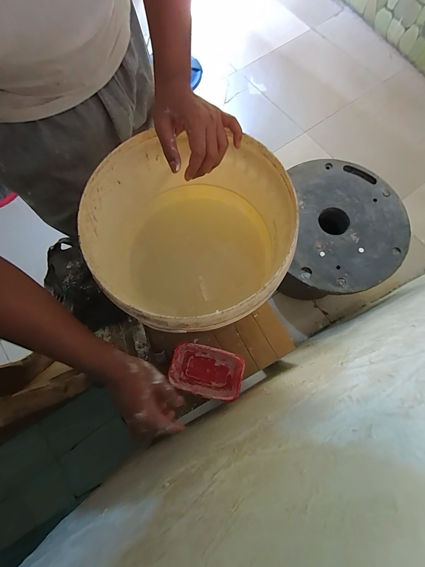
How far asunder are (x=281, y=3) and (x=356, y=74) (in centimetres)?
75.8

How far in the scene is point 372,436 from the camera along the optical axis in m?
0.201

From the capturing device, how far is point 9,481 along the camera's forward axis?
973 millimetres

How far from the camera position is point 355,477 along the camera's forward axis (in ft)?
0.538

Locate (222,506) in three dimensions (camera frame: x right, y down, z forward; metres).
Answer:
(0.008, 0.187, 0.215)

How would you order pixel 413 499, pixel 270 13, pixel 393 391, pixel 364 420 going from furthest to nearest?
pixel 270 13, pixel 393 391, pixel 364 420, pixel 413 499

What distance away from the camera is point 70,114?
42.8cm

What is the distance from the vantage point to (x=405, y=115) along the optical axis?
1.527m

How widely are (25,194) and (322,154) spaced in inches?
54.72

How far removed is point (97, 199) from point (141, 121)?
27.0 cm

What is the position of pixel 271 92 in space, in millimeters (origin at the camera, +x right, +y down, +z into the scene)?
(383, -1244, 1671)

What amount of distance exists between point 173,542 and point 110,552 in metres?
0.081

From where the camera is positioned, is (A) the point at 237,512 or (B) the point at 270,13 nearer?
(A) the point at 237,512

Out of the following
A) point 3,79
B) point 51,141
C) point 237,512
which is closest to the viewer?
point 237,512

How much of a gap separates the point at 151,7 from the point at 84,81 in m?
0.144

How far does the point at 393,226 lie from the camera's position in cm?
86.0

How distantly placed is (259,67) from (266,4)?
0.477 m

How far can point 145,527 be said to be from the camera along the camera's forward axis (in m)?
0.246

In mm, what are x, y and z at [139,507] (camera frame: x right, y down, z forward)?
(-84, 260, 298)

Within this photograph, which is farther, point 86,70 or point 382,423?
point 86,70

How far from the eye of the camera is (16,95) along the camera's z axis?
371mm

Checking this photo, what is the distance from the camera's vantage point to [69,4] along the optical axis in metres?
0.230

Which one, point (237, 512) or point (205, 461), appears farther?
point (205, 461)
